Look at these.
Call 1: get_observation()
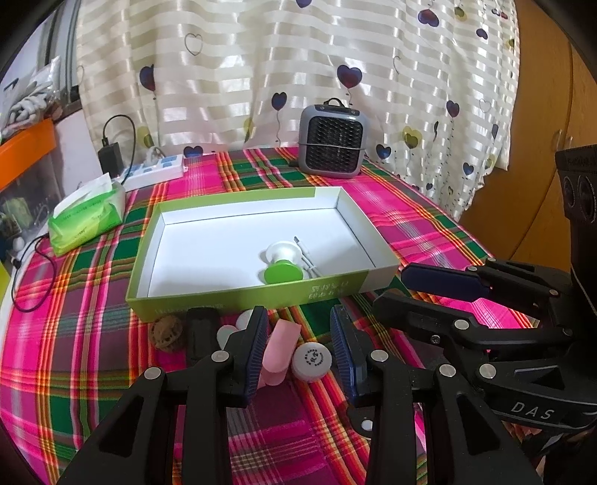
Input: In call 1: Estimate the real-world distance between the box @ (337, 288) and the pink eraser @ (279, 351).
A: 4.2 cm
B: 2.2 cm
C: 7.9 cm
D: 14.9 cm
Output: C: 7.9 cm
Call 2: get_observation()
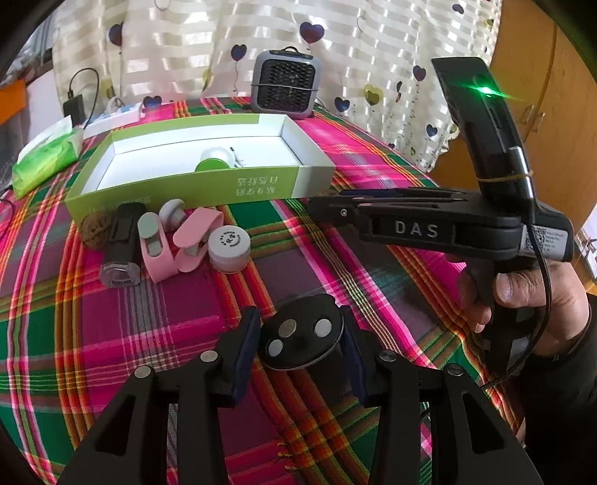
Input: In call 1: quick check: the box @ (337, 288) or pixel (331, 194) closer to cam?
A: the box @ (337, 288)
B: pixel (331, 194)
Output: A: the box @ (337, 288)
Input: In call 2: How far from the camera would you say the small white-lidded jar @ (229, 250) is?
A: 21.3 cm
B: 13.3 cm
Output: B: 13.3 cm
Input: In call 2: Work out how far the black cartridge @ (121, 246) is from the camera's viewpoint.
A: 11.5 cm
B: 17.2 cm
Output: A: 11.5 cm
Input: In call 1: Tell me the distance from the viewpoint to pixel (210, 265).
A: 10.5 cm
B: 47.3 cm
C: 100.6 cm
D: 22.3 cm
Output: D: 22.3 cm
